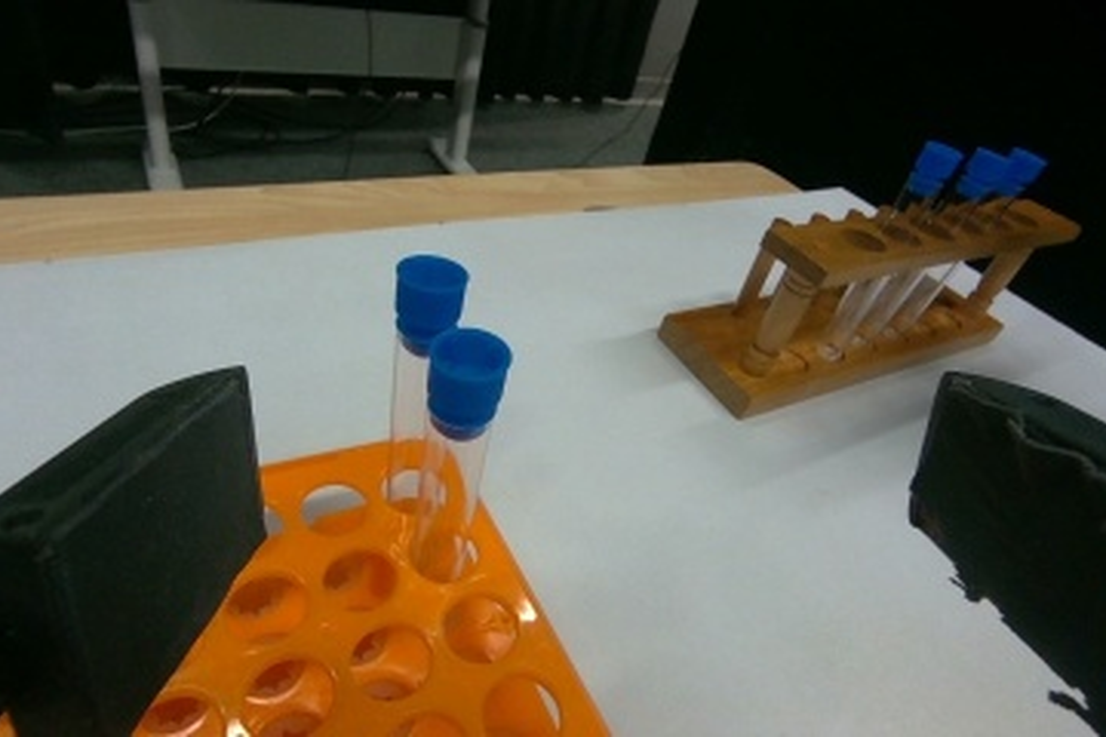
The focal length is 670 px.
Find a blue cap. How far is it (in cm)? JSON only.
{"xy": [428, 274], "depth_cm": 15.1}
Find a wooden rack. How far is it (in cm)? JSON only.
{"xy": [745, 342], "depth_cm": 34.5}
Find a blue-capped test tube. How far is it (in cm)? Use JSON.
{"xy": [471, 354], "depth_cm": 13.5}
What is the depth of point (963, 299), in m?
0.435
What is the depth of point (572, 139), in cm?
230.2
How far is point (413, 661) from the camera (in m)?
0.163
